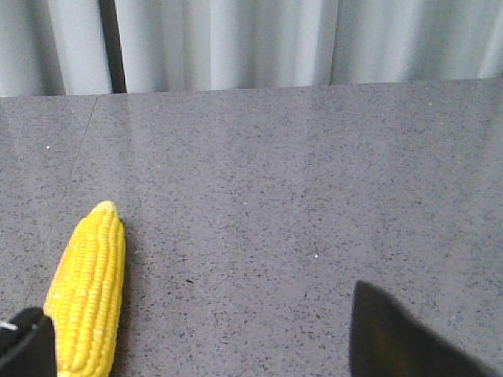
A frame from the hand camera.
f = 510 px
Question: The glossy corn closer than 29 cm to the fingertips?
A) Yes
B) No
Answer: A)

